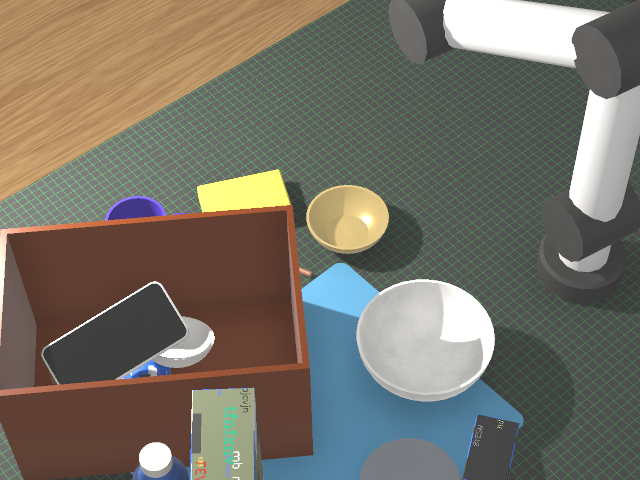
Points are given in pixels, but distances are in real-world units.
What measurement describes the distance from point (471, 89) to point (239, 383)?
2.023 ft

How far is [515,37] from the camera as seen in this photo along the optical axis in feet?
4.328

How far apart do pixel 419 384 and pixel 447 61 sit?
19.62 inches

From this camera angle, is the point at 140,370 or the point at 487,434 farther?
the point at 140,370

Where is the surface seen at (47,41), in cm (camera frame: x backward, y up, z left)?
(-267.9, 39.6, 54.4)

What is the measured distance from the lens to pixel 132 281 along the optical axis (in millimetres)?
1456

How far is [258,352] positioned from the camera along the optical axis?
1.477 metres

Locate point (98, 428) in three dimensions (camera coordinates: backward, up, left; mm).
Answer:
(-1317, -185, 217)

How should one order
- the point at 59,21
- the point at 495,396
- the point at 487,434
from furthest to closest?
1. the point at 59,21
2. the point at 495,396
3. the point at 487,434

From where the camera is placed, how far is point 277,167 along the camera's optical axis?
1646 millimetres

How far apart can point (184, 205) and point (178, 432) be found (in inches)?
14.17

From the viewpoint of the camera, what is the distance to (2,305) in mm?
1317

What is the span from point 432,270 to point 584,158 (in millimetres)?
256

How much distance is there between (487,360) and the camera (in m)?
1.404

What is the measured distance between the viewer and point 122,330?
137.2 cm

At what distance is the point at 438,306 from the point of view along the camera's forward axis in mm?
1482

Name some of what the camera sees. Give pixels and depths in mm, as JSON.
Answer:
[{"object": "phone", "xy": [117, 339], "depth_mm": 1371}]

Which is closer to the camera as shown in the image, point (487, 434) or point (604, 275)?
point (487, 434)
